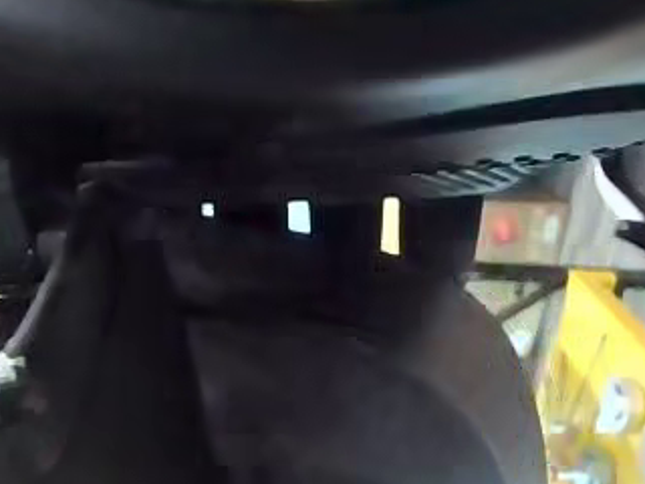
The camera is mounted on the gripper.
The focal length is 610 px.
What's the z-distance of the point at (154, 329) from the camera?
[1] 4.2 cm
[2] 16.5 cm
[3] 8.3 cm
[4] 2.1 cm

3

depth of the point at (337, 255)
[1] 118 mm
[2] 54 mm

1

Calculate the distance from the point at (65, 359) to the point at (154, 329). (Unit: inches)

0.9 in.

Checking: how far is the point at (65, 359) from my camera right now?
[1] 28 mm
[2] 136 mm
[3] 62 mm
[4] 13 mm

3

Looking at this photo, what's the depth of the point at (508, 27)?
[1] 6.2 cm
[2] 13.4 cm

1

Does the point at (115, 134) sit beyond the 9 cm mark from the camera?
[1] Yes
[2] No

2

